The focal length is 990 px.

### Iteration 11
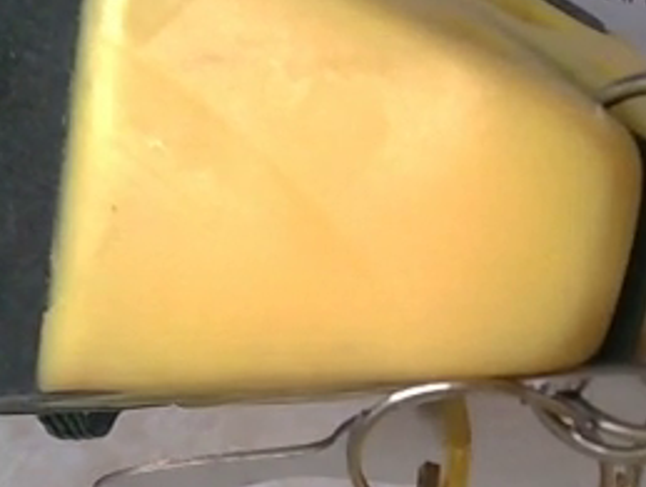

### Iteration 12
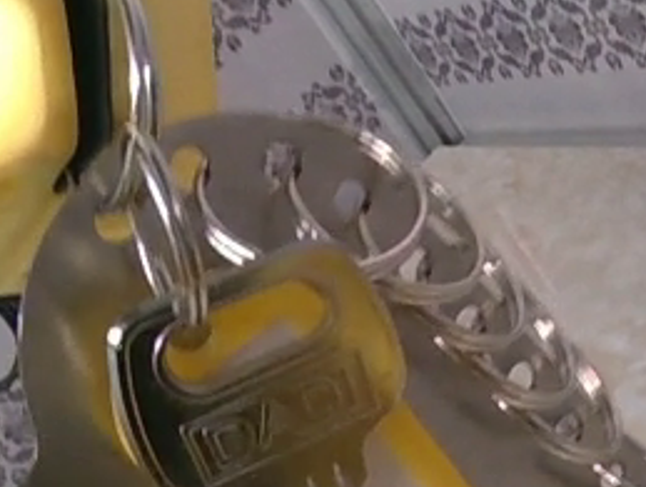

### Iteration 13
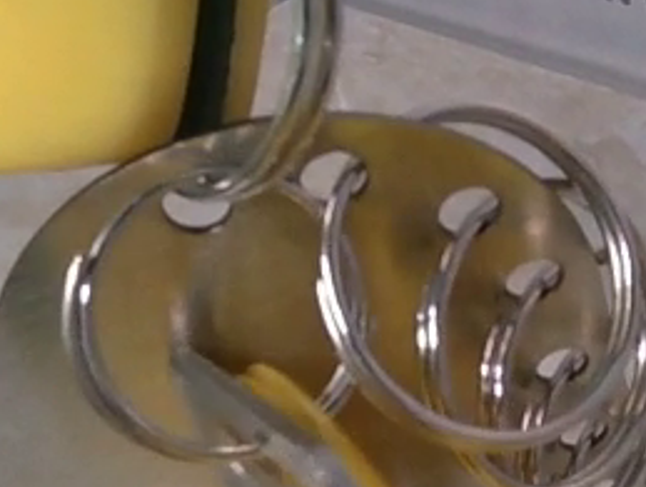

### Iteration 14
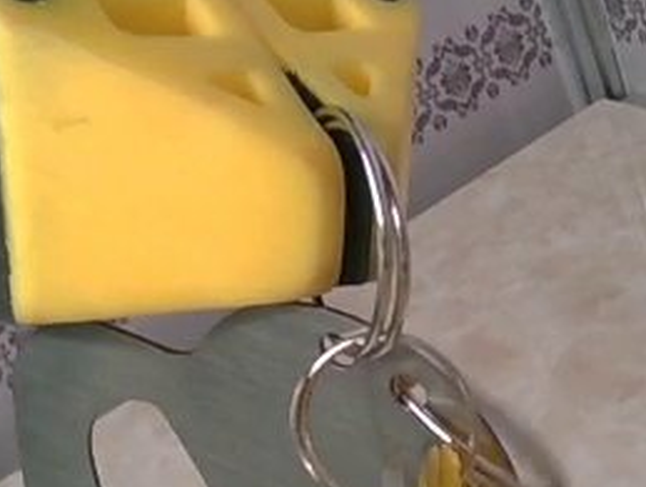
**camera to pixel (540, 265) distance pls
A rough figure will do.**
687 mm

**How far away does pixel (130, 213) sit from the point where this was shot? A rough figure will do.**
98 mm

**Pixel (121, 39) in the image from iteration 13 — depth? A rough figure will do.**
55 mm

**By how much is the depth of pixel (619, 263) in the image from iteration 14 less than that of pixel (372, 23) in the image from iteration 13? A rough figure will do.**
112 mm

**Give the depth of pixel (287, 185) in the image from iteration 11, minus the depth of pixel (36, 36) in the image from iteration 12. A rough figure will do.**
-30 mm

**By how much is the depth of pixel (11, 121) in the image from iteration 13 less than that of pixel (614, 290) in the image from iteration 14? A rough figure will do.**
564 mm

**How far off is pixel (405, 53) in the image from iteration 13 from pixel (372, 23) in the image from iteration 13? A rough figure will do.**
60 mm

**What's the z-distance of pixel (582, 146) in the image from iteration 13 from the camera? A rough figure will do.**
570 mm

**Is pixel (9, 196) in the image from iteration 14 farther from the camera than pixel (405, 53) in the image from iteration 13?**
No

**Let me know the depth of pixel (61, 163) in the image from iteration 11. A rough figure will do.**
66 mm

